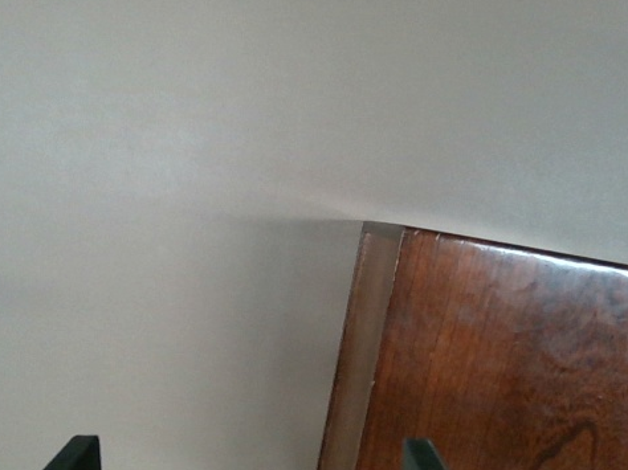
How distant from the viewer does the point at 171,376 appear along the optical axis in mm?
572

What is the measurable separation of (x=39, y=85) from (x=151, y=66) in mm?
127

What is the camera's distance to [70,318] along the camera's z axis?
1.857 feet

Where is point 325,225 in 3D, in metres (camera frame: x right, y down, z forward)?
(0.012, -0.010, 0.572)

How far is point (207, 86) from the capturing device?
22.12 inches

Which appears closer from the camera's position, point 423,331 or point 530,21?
point 423,331

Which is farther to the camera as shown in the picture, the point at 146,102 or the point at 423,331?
the point at 146,102

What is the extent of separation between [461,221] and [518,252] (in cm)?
21.3

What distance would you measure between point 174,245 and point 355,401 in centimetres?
27.3

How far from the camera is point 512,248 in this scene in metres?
0.367

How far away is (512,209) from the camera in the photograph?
577 mm

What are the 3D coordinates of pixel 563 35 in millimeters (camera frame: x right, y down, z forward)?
(263, -210, 572)

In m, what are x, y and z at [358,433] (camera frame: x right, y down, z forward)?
(0.033, 0.149, 0.378)

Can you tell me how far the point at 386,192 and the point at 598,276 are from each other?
24.9 cm

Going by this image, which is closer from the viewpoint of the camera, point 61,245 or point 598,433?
point 598,433

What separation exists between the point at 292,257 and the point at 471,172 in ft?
0.707

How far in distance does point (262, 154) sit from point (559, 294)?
33.0 centimetres

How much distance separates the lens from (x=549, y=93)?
22.59 inches

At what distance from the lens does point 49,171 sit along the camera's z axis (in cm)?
55.9

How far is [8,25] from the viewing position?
0.552 meters

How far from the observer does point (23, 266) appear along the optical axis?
56.2cm
